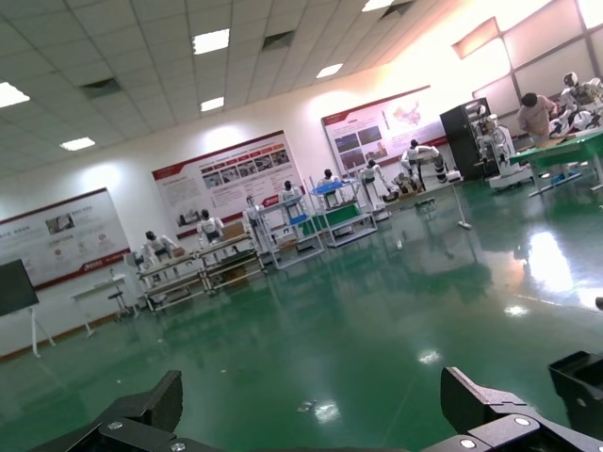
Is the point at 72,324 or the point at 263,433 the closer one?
the point at 263,433

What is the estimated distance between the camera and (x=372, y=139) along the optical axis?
8.48 m

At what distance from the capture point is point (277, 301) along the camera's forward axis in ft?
15.16

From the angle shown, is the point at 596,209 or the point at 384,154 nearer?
the point at 596,209

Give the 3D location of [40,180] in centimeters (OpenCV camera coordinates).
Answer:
(-517.9, -88.4, 734.5)

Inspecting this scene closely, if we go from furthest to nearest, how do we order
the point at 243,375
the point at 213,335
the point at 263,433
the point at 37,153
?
1. the point at 37,153
2. the point at 213,335
3. the point at 243,375
4. the point at 263,433

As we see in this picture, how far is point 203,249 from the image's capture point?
21.421 ft

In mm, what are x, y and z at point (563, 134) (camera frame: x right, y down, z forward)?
(3922, -1335, 5413)

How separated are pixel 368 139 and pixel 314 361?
6.61m

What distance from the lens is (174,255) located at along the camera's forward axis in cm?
666.4

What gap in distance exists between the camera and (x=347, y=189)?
7.46 meters

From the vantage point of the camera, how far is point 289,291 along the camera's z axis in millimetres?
4871

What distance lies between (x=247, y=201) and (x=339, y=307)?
4.73m

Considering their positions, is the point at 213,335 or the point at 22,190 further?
the point at 22,190

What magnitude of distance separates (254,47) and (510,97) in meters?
5.79

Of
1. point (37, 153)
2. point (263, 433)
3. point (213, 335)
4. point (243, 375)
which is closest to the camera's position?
point (263, 433)

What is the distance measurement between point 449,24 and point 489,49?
1.26 metres

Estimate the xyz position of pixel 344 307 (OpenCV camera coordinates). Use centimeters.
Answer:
(44.4, 81.3, 362.0)

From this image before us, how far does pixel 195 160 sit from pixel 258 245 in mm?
2449

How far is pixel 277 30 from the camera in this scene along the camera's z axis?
17.402 ft

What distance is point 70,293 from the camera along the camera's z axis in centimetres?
723.0

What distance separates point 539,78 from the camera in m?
7.40

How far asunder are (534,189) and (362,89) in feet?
14.43
